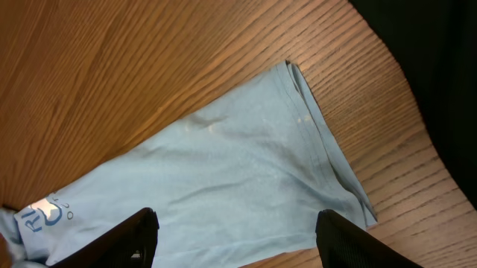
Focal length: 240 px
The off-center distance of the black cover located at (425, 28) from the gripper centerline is 14.0 cm right.
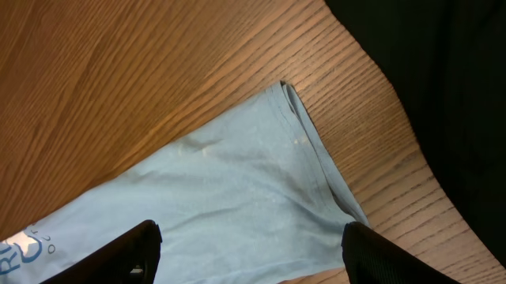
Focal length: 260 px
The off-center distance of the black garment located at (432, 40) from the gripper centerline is 13.4 cm right.
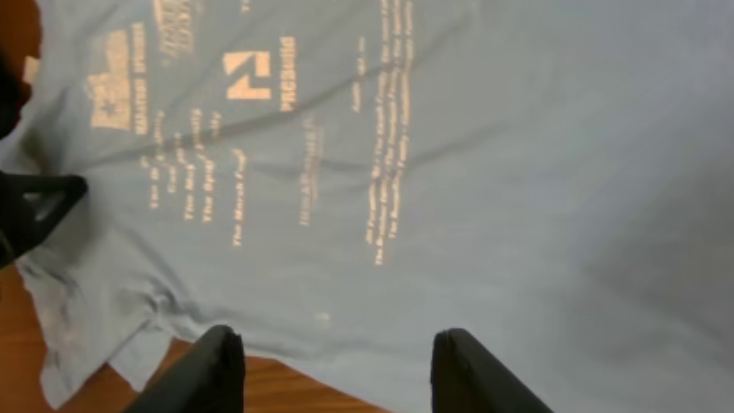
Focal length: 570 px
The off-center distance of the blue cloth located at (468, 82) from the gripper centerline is 8.1 cm right.
